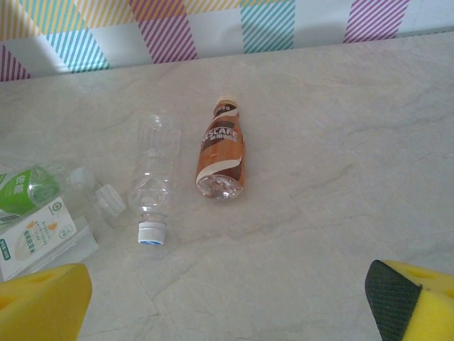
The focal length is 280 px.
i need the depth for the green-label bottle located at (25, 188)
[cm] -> 34.9 cm.
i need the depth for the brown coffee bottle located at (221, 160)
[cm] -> 31.9 cm.
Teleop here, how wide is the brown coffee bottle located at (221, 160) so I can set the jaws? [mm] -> 55 mm.
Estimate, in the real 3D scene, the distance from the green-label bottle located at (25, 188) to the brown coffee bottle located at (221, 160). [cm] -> 25.3 cm.
